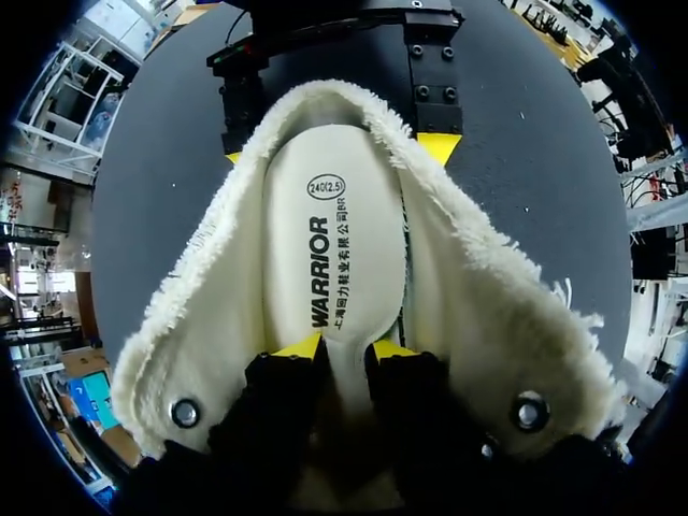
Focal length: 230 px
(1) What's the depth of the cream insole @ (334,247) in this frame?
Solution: roughly 9.5cm
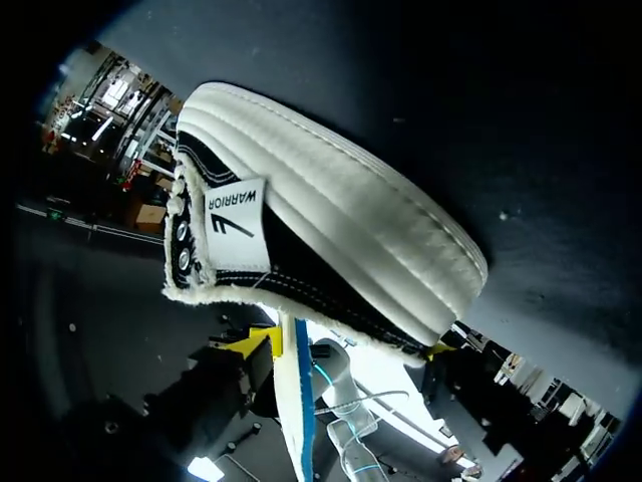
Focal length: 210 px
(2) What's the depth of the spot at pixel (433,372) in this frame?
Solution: roughly 6.3cm
